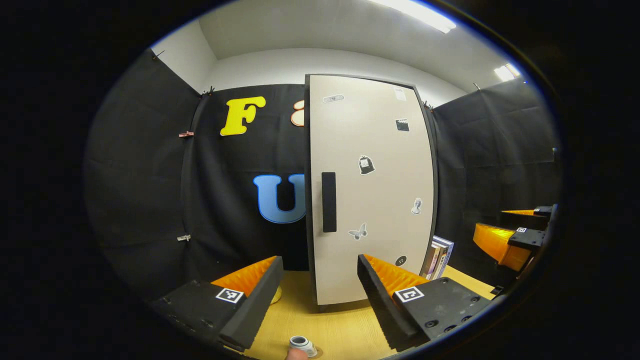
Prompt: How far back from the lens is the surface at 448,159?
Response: Around 91.7 cm

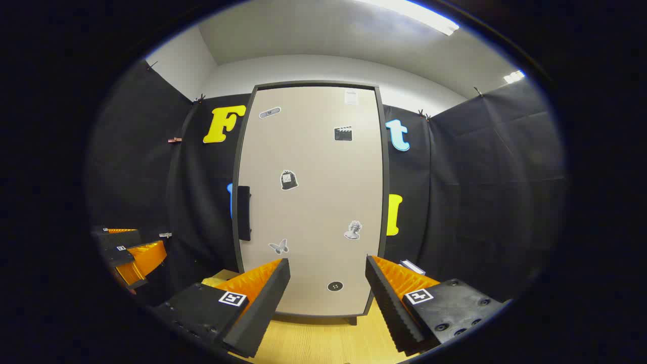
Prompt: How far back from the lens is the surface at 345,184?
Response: Around 38.3 cm

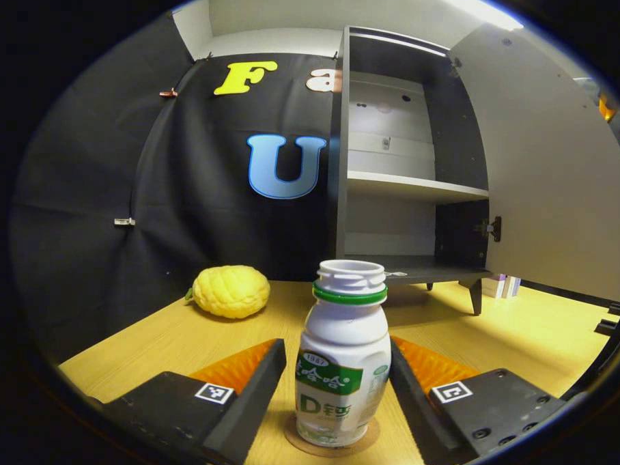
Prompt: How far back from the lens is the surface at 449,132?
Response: Around 51.8 cm

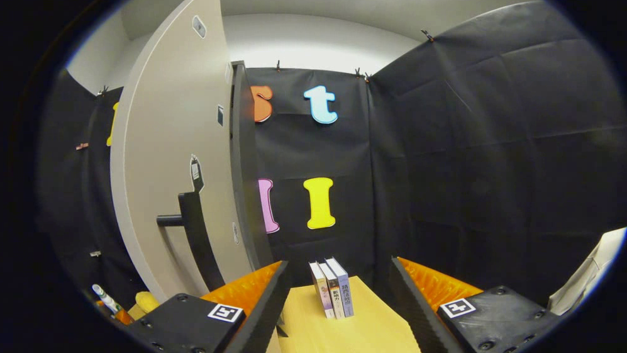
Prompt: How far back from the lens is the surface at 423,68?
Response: Around 70.9 cm

